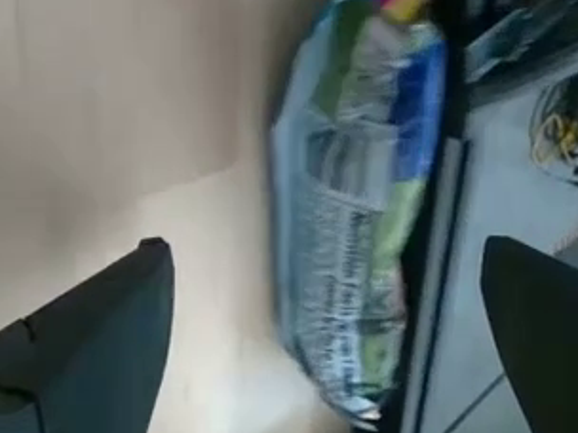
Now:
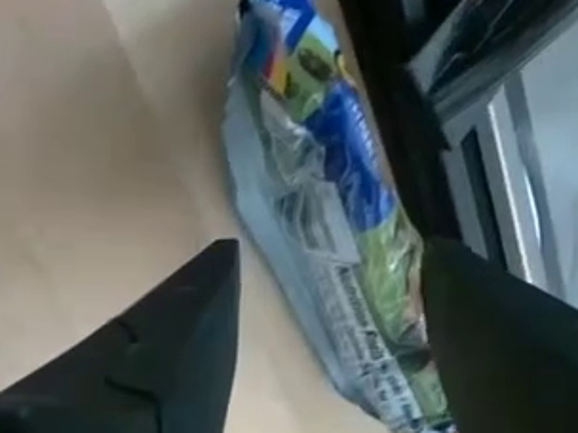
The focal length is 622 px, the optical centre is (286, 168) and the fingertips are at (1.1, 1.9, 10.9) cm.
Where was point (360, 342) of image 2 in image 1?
[334, 294]
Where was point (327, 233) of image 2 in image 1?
[361, 177]
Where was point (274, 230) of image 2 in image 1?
[291, 165]
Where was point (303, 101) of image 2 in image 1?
[411, 37]
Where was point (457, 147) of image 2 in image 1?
[459, 143]
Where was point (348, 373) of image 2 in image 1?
[301, 325]
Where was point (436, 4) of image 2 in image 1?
[490, 9]
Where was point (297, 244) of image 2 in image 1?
[313, 183]
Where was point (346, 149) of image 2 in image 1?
[422, 95]
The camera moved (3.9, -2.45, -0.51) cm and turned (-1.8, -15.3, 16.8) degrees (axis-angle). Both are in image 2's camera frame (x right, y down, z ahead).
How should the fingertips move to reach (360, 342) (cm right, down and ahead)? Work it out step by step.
In image 1: (334, 294)
Lens distortion: small
Without the rotation = (334, 294) rotated by (1.8, 15.3, -16.8) degrees = (540, 236)
Shift in x = 540 − 360 = 180 px
Pixels from centre = 540 − 286 = 254 px
Depth = (focal length × move right − pixels from centre × move ahead) / shift = (622 × 3.9 − 254 × (-0.51)) / 180 = (2425.8 − (-129.54)) / 180 = 2555.34 / 180 = 14.2 cm
Right of the camera = (x − centre x) × depth / focal length = (360 − 286) × 14.2 / 622 = 1.7 cm
Down from the camera = (y − centre y) × depth / focal length = (342 − 168) × 14.2 / 622 = 4.0 cm
From the fingertips = (right, down, depth) − fingertips = (1.7, 4.0, 14.2) − (1.1, 1.9, 10.9) = (0.6, 2.1, 3.3) cm
Between the fingers? no
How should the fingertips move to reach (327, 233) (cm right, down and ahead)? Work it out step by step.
In image 1: (361, 177)
Lens distortion: small
Without the rotation = (361, 177) rotated by (1.8, 15.3, -16.8) degrees = (533, 108)
Shift in x = 533 − 327 = 206 px
Pixels from centre = 533 − 286 = 247 px
Depth = (focal length × move right − pixels from centre × move ahead) / shift = (622 × 3.9 − 247 × (-0.51)) / 206 = (2425.8 − (-125.97)) / 206 = 2551.77 / 206 = 12.4 cm
Right of the camera = (x − centre x) × depth / focal length = (327 − 286) × 12.4 / 622 = 0.8 cm
Down from the camera = (y − centre y) × depth / focal length = (233 − 168) × 12.4 / 622 = 1.3 cm
From the fingertips = (right, down, depth) − fingertips = (0.8, 1.3, 12.4) − (1.1, 1.9, 10.9) = (-0.3, -0.6, 1.5) cm
Between the fingers? no
